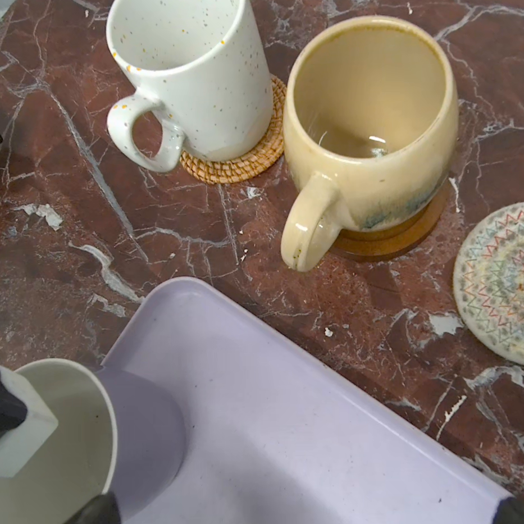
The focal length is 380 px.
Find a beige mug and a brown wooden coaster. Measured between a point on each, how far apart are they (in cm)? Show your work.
Beige mug: pixel (372, 89), depth ≈ 24.2 cm
Brown wooden coaster: pixel (365, 246), depth ≈ 26.6 cm
Offset in the image plane ≈ 9.0 cm
Depth offset = 26.6 - 24.2 = 2.4 cm
Straight-line distance = √(offset in the image plane² + depth offset²) = √(9.0² + 2.4²) = 9.3 cm
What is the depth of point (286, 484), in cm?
24.2
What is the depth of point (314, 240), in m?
0.204
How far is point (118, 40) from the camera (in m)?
0.238
